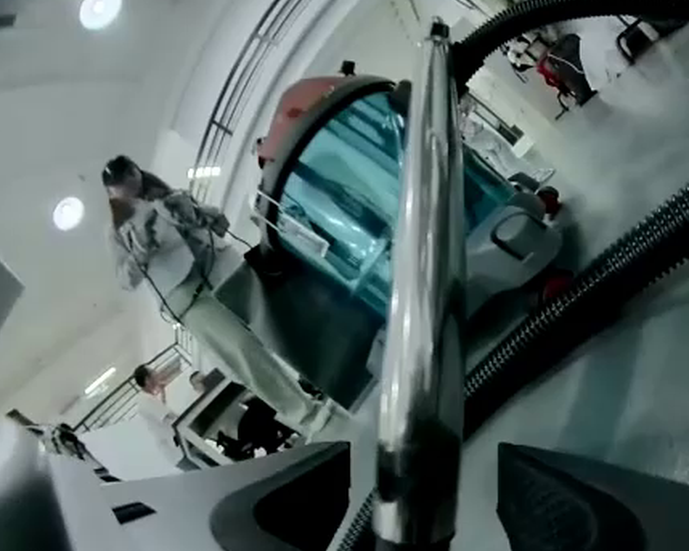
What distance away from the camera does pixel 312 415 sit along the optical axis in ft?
3.382

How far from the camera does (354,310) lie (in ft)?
1.661

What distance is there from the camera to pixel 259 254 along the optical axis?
0.500 m

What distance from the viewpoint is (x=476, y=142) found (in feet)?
8.738

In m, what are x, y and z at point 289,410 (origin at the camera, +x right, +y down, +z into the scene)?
(-0.270, 0.582, 1.006)

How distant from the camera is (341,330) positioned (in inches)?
19.47

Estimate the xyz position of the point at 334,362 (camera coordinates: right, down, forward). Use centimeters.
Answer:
(-2.4, 17.2, 47.8)

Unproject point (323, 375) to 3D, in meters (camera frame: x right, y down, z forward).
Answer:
(-0.048, 0.196, 0.471)

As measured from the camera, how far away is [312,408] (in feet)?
3.433

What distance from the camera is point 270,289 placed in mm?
502

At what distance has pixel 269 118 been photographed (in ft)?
9.112

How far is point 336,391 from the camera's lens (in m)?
0.466
